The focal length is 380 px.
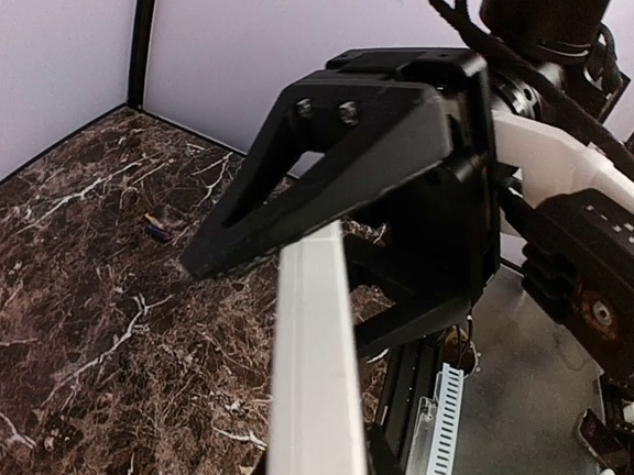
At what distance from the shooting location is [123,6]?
0.616 meters

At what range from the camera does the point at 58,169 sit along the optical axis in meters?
0.564

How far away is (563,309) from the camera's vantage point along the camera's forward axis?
96mm

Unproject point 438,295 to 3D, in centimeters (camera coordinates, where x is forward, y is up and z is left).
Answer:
(13.5, -2.1, -4.5)

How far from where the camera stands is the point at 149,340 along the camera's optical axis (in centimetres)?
42.6

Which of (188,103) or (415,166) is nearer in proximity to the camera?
(415,166)

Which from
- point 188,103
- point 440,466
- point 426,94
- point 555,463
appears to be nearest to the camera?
point 426,94

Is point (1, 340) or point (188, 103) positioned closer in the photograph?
point (1, 340)

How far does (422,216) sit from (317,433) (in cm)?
9.1

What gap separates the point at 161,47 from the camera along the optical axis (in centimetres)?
73.5

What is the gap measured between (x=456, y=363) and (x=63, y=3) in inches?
35.60

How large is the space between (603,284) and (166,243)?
1.811 ft

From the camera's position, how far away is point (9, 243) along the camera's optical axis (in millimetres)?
433

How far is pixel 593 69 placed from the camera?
159 mm

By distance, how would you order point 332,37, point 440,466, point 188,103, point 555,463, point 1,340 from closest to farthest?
point 1,340
point 440,466
point 555,463
point 332,37
point 188,103

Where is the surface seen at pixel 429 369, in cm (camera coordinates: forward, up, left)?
(52.4, -19.8, -16.8)

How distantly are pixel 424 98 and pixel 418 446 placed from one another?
47.0cm

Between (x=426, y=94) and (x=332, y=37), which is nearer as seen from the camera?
(x=426, y=94)

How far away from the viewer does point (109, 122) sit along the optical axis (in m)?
0.700

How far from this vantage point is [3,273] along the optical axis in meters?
0.401

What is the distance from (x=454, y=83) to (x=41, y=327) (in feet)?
1.647

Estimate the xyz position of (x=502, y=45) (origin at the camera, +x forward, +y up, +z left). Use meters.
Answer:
(0.135, 0.083, -0.080)

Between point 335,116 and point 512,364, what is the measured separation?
2.049 feet
